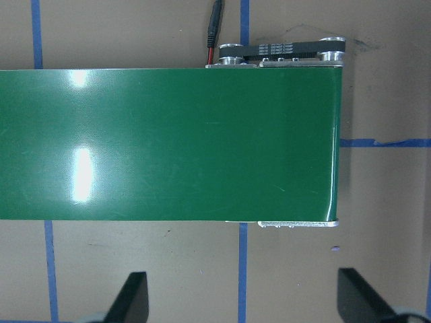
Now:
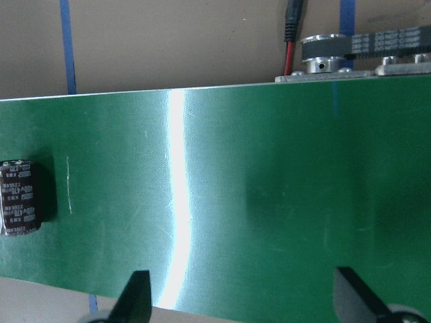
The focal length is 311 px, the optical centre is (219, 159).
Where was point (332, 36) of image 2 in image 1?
[236, 45]
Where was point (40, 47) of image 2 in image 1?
[8, 34]
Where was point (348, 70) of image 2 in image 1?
[245, 63]
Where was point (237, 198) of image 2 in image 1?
[182, 139]
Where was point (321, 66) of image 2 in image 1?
[230, 62]
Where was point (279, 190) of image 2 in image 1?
[207, 133]
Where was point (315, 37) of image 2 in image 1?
[227, 45]
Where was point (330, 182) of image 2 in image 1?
[237, 127]
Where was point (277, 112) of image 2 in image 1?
[206, 85]
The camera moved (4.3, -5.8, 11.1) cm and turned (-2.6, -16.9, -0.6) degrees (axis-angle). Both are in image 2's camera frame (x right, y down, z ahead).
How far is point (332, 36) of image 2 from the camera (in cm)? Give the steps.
Same point in image 1: (236, 45)
Lens distortion: small
Corrected for the turn = (236, 45) rotated by (2.6, 16.9, 0.6) degrees = (335, 21)
Disparity in y = 21 - 36 = -15 px
Pixels from centre = 21 - 159 = -138 px
Depth = (focal length · move down - pixels from centre · move ahead) / disparity = (311 · (-5.8) - (-138) · 11.1) / (-15) = (-1803.8 - (-1531.8)) / (-15) = -272 / (-15) = 18.1 cm
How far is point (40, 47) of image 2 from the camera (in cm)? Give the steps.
Same point in image 1: (8, 34)
Lens distortion: small
Corrected for the turn = (8, 34) rotated by (2.6, 16.9, 0.6) degrees = (121, 34)
Disparity in x = 121 - 40 = 81 px
Pixels from centre = 121 - 219 = -98 px
Depth = (focal length · move right - pixels from centre · move ahead) / disparity = (311 · 4.3 - (-98) · 11.1) / 81 = (1337.3 - (-1087.8)) / 81 = 2425.1 / 81 = 29.9 cm
